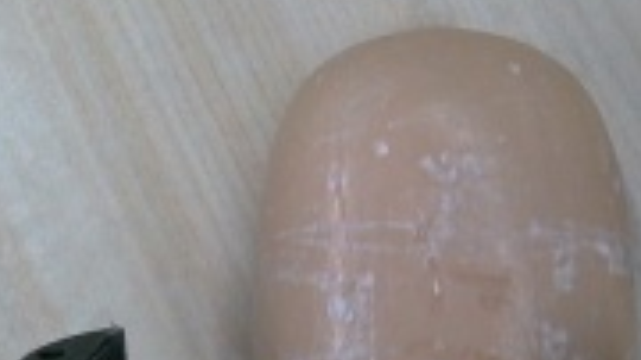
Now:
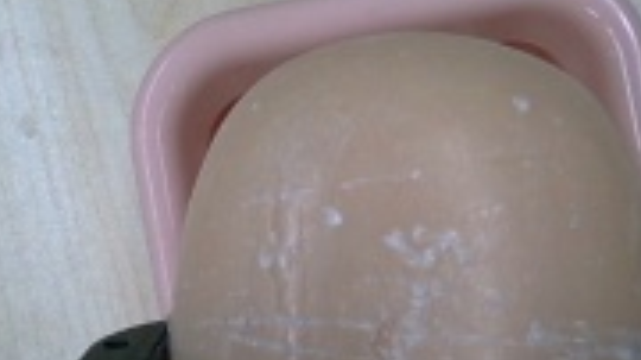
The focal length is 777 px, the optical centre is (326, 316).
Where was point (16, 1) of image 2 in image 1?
out of view
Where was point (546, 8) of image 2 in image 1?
out of view
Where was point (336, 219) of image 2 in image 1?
moved
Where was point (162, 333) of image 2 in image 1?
on the gripper
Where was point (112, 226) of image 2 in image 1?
out of view
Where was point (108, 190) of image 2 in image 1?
out of view
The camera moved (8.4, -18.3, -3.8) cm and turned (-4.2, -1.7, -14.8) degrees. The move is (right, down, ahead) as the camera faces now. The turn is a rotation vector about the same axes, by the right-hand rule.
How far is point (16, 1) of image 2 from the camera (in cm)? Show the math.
Match in image 1: out of view, so can't triangulate
Depth ≈ 15.4 cm
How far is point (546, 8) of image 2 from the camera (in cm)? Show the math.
Match in image 1: out of view, so can't triangulate
Depth ≈ 12.2 cm
